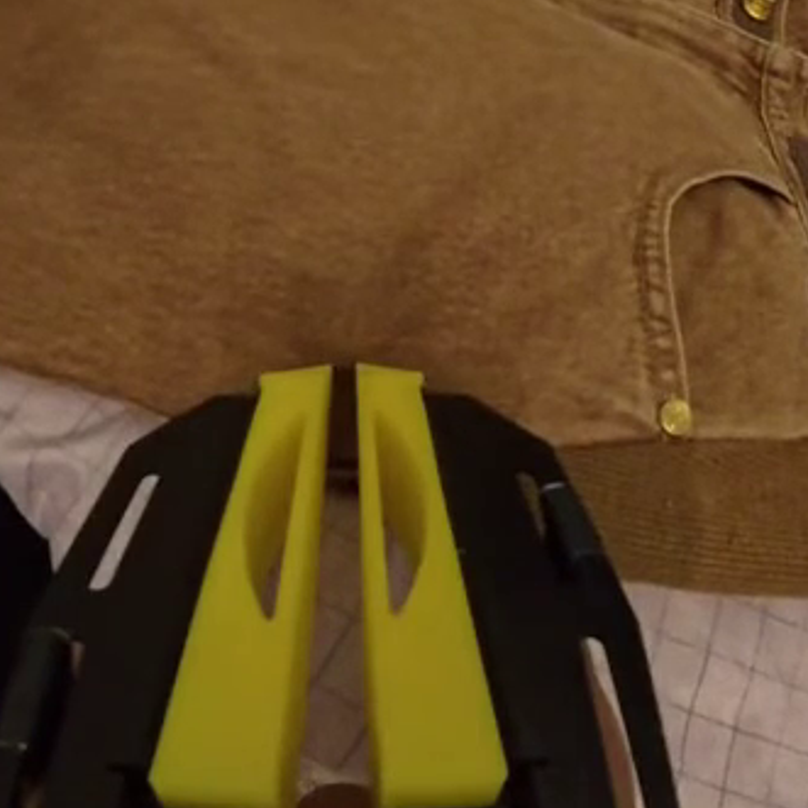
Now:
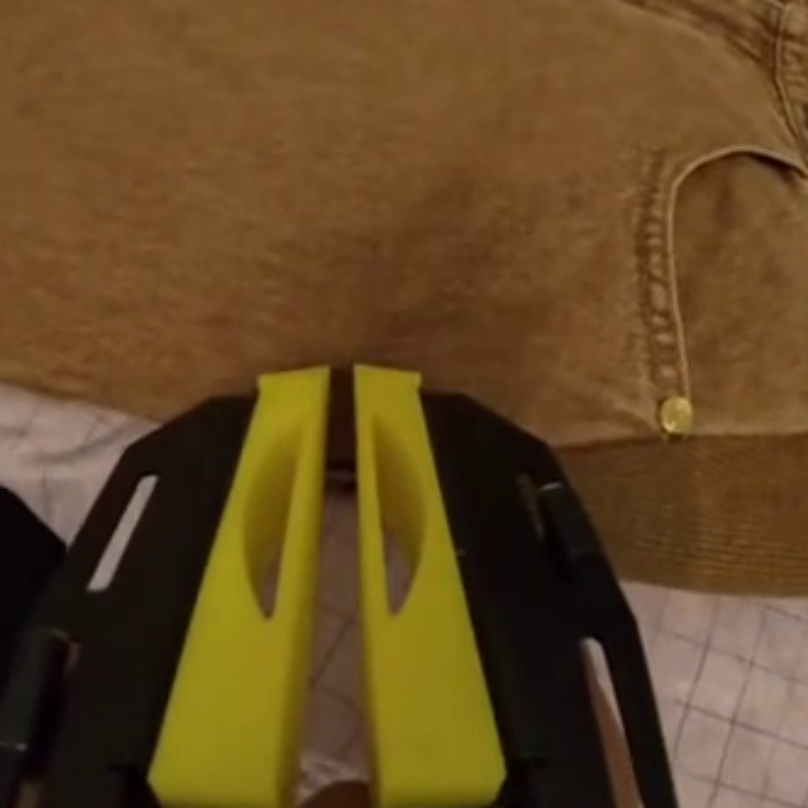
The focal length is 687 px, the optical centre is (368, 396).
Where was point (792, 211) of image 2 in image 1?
[779, 232]
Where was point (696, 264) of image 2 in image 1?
[691, 278]
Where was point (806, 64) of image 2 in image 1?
[789, 100]
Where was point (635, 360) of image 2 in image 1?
[636, 362]
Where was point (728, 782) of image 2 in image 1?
[733, 788]
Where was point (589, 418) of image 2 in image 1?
[591, 418]
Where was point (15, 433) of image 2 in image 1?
[3, 415]
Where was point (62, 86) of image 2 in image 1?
[66, 74]
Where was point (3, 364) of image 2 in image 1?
out of view
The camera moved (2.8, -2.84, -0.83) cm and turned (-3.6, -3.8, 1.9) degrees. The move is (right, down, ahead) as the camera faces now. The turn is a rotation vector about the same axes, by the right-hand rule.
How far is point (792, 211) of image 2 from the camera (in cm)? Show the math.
In image 1: (779, 232)
Lens distortion: too large to triangulate
Estimated depth: about 46.0 cm
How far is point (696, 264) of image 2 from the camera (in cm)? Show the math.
In image 1: (691, 278)
Lens distortion: too large to triangulate
Estimated depth: about 43.8 cm
